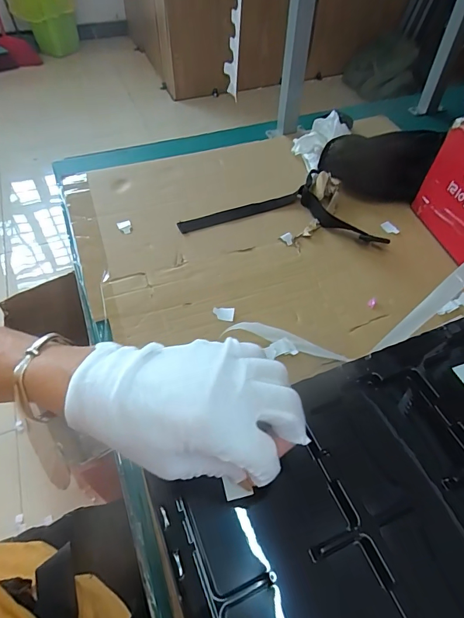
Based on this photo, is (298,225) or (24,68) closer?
(298,225)

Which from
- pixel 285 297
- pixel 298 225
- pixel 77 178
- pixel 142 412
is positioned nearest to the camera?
pixel 142 412

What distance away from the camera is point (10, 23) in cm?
218.0

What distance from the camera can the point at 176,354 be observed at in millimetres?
250

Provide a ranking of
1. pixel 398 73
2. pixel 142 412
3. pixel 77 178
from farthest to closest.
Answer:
1. pixel 398 73
2. pixel 77 178
3. pixel 142 412

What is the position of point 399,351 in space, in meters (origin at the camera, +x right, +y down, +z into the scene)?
(0.133, 0.034, 0.313)

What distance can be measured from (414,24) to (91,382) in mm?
2254

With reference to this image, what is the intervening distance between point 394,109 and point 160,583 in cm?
84.3

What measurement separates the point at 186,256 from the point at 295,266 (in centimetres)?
14.6

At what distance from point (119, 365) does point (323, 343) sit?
28.2 cm

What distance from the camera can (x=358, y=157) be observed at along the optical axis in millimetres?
619

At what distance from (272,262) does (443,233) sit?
0.23 meters

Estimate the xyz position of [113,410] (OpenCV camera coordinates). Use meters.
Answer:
(-0.067, 0.057, 0.222)

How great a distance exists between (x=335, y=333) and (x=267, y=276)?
4.51 inches

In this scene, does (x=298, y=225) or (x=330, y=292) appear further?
(x=298, y=225)

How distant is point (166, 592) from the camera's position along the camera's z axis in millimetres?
314

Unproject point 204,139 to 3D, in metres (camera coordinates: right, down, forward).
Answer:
(-0.048, -0.296, 0.690)

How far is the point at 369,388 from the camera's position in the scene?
304 mm

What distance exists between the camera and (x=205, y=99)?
216.3cm

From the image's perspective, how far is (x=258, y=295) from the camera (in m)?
0.49

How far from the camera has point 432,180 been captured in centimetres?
52.6

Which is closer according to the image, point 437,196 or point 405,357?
point 405,357

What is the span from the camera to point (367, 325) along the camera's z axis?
0.47 meters
